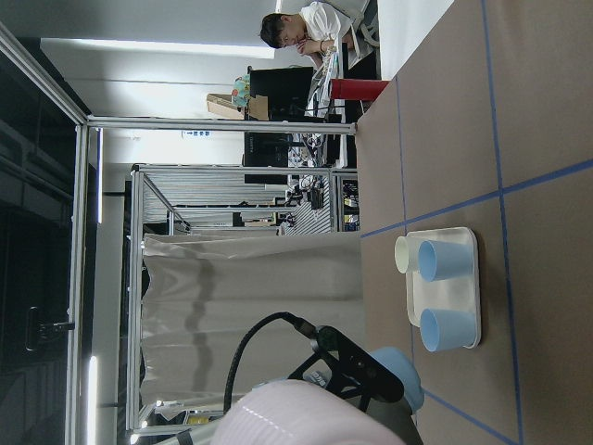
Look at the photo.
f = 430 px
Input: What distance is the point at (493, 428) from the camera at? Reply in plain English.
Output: From the viewpoint of this photo, the point at (493, 428) is 717 mm away.
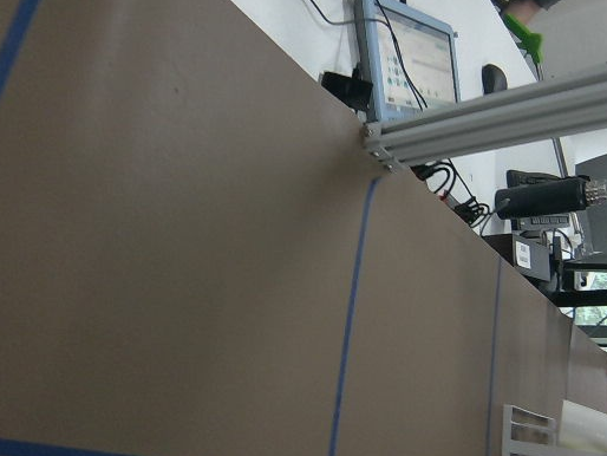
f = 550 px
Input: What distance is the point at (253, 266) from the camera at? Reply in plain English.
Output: From the viewpoint of this photo, the point at (253, 266) is 508 mm away.
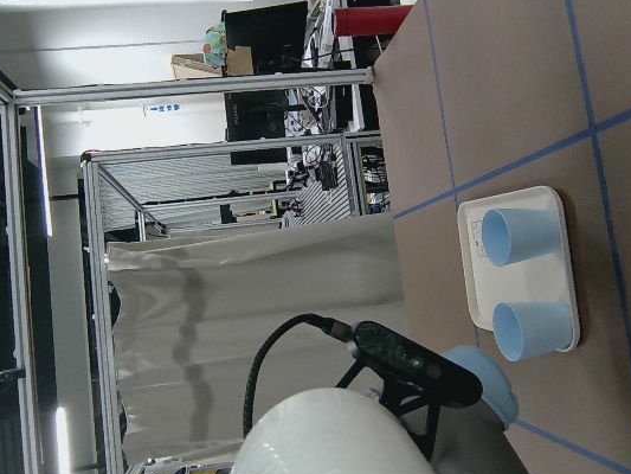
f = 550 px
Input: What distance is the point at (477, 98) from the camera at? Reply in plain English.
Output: From the viewpoint of this photo, the point at (477, 98) is 898 mm away.
